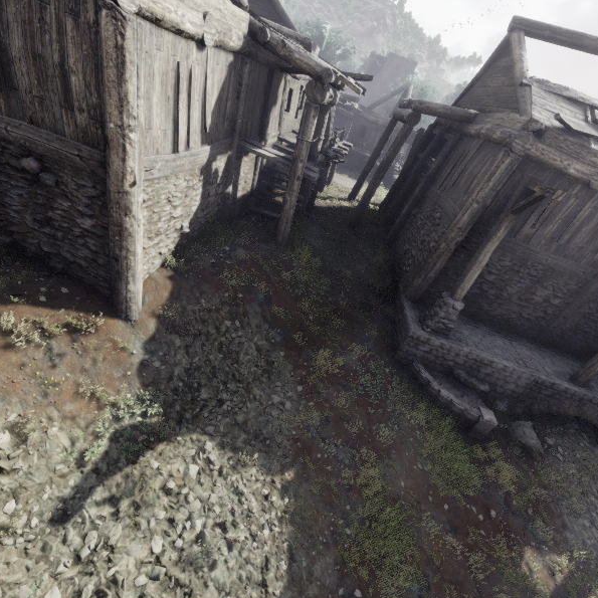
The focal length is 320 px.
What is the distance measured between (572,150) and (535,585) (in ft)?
34.7

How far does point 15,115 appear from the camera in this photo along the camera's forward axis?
17.7 feet

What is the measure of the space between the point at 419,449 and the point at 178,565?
5817mm

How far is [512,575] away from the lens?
6.65m

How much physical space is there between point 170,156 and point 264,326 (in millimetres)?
4698

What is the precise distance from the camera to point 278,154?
10.4 m

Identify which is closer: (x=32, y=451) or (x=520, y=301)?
(x=32, y=451)

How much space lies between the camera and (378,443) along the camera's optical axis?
7.93 metres

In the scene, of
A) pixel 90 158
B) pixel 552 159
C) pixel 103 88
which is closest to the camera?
pixel 103 88

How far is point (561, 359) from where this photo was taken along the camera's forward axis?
442 inches

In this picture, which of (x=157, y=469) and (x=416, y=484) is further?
(x=416, y=484)

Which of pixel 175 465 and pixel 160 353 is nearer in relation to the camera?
pixel 175 465

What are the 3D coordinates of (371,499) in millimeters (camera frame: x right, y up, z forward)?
(1567, -4337, 6912)

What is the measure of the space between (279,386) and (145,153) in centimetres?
590

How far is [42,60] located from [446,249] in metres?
10.3

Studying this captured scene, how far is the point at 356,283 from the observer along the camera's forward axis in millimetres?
12254

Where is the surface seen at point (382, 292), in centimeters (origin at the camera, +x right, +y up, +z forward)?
(323, 22, 1245)

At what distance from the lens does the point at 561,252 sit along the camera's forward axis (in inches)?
402

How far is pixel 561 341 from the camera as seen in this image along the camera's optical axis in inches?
462

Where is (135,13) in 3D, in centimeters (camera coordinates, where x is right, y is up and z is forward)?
(-248, 431, 491)

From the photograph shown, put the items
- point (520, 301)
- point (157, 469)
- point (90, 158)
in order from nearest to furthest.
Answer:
point (90, 158) → point (157, 469) → point (520, 301)

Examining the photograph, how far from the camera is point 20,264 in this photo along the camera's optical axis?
20.8ft

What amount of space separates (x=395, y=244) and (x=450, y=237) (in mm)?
4842
